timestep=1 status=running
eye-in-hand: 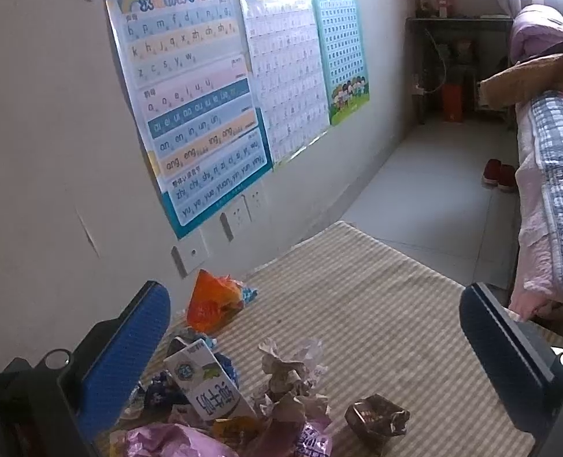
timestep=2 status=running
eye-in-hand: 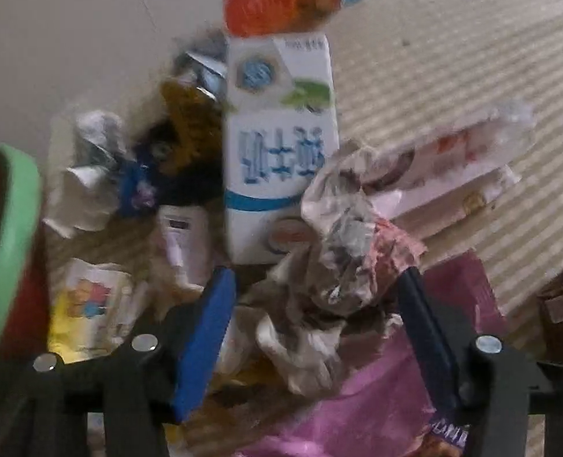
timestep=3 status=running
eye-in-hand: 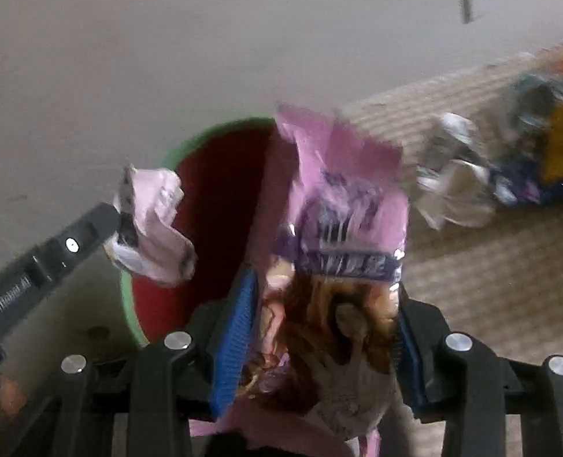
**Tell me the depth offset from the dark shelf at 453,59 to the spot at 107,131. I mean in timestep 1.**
-142.4 centimetres

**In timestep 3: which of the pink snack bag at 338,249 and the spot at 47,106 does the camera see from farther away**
the spot at 47,106

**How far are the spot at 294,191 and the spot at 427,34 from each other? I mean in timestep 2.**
16.9 centimetres

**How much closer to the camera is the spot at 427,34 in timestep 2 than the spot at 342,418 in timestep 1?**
13.4 centimetres

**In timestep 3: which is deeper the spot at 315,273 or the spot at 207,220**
the spot at 207,220

